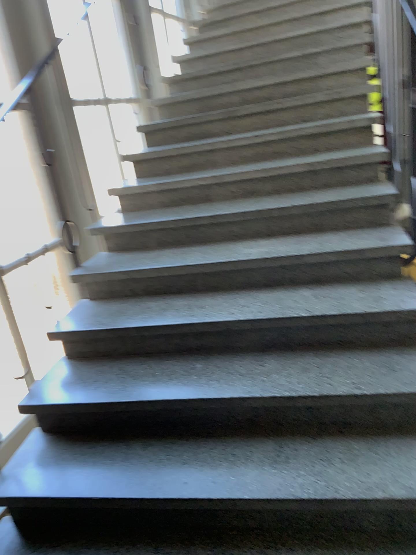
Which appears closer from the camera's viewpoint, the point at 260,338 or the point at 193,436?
the point at 193,436

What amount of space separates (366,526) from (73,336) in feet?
4.47

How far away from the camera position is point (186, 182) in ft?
9.00

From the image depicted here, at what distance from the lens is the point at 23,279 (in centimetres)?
260

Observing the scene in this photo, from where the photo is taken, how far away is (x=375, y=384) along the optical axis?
1588 millimetres

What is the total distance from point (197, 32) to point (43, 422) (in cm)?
358

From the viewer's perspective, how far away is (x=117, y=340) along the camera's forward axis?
2.04m

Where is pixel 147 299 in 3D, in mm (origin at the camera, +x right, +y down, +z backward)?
(-291, 135, -2258)

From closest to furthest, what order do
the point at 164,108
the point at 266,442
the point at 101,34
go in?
the point at 266,442 → the point at 164,108 → the point at 101,34

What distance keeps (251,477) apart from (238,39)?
3.59 metres

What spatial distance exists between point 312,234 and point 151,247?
2.83ft

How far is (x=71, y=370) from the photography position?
2.01 metres

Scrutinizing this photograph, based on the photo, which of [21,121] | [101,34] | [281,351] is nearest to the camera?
[281,351]

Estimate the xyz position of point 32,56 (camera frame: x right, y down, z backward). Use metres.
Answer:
(-1.05, -1.30, -2.79)

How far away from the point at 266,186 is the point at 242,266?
2.11ft

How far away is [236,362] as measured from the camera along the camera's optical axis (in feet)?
6.16

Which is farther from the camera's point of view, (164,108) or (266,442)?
(164,108)

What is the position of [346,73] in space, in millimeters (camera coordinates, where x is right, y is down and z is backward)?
(928, -1313, -3072)

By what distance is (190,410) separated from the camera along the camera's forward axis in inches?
69.4

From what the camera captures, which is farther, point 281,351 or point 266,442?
point 281,351

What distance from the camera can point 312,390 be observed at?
1.62 m

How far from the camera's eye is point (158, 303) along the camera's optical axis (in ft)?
7.18

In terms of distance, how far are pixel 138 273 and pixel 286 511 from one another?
1.25m
